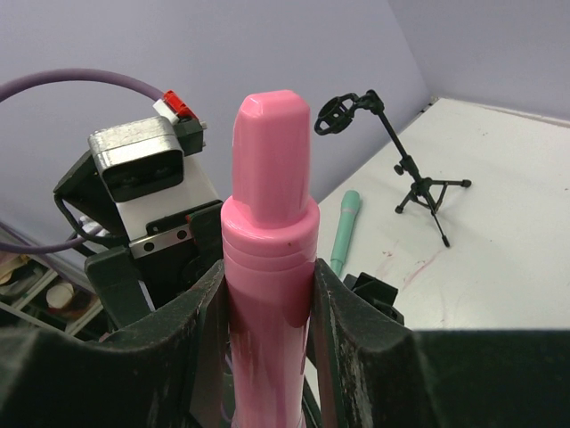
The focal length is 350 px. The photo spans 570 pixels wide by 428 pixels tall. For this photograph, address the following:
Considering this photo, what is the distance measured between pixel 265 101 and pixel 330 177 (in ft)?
3.16

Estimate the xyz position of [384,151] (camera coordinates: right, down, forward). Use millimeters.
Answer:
(270, -181, 976)

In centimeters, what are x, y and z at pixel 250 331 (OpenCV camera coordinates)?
(-1.3, 4.0, 12.1)

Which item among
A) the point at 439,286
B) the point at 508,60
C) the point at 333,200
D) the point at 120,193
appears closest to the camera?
the point at 120,193

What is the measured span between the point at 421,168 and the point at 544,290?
0.40 m

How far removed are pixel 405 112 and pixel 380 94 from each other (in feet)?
0.35

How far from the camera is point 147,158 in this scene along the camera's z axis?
0.18m

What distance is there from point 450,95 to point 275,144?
1.02 metres

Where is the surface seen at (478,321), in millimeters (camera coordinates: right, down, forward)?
(305, 168, 553)

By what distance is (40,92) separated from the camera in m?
0.70

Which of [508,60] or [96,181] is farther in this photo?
[508,60]

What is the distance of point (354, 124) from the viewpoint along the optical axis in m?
0.99

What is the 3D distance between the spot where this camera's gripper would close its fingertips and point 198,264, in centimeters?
9.1

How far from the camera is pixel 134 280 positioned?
0.624ft

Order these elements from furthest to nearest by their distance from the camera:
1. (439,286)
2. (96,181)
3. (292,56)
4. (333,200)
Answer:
(333,200)
(292,56)
(439,286)
(96,181)

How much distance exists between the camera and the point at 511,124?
0.77 meters

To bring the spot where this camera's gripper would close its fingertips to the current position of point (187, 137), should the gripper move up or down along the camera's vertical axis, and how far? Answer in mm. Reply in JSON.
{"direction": "up", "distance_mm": 62}

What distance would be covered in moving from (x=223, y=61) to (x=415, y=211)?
0.56 metres

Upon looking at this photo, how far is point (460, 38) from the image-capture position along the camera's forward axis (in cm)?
77.5

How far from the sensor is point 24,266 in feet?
7.63

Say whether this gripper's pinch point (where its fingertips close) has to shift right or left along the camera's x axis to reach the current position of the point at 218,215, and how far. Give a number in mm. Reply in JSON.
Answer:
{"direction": "left", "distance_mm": 36}

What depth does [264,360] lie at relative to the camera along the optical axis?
0.13 metres

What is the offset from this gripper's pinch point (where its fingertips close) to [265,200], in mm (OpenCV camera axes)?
(0, -24, -51)

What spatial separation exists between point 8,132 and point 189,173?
0.73 metres

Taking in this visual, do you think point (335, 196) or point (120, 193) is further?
point (335, 196)

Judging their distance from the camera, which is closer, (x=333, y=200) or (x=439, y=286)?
(x=439, y=286)

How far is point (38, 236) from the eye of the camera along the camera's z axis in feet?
2.71
